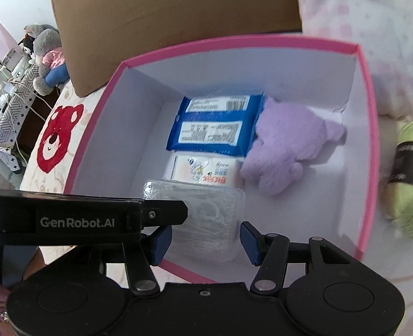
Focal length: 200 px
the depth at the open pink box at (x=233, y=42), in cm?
about 17 centimeters
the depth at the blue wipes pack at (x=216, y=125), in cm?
about 24 centimeters
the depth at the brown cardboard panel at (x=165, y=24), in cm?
about 27 centimeters
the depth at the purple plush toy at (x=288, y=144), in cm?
about 19 centimeters
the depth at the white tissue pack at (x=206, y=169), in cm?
about 23 centimeters
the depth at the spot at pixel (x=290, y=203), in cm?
about 20 centimeters
